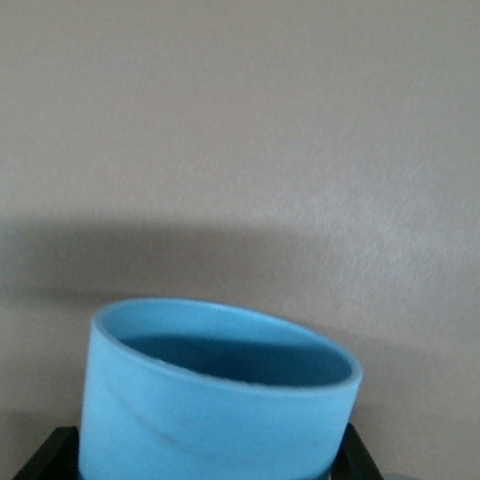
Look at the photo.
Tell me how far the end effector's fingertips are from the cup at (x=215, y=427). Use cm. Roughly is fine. 7 cm
